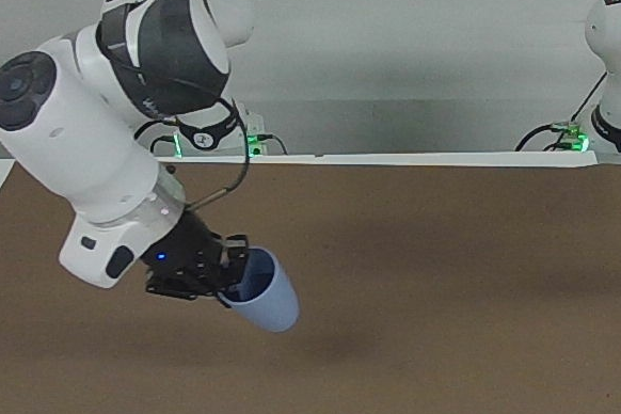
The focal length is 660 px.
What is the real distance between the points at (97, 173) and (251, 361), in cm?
49.1
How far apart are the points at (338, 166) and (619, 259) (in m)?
0.538
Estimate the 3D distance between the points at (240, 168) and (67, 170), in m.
0.709
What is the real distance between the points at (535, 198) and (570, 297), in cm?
22.4
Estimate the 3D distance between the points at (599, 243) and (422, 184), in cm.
33.6
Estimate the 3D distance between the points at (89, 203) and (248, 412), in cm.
44.9
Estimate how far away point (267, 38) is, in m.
1.708
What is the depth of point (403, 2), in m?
1.641
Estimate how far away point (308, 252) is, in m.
1.123
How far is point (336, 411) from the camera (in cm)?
94.6
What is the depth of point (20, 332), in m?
1.015
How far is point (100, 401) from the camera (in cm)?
94.8
